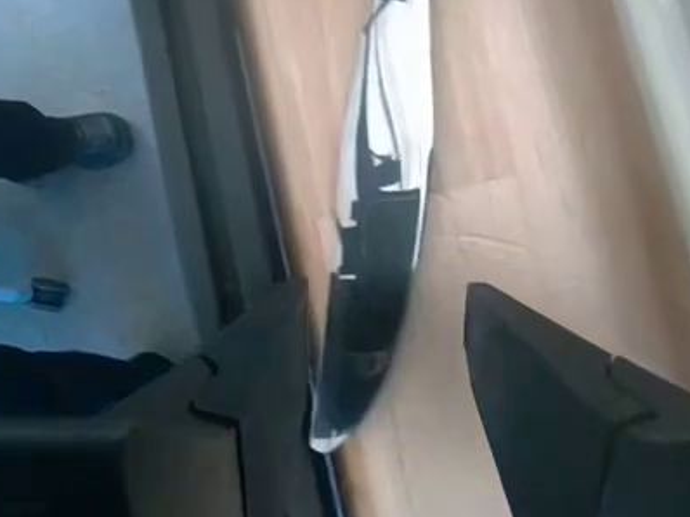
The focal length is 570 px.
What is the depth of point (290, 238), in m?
0.129
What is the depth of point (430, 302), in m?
0.123
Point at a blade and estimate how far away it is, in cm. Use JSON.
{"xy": [389, 125], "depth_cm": 11.9}
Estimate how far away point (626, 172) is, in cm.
11.9
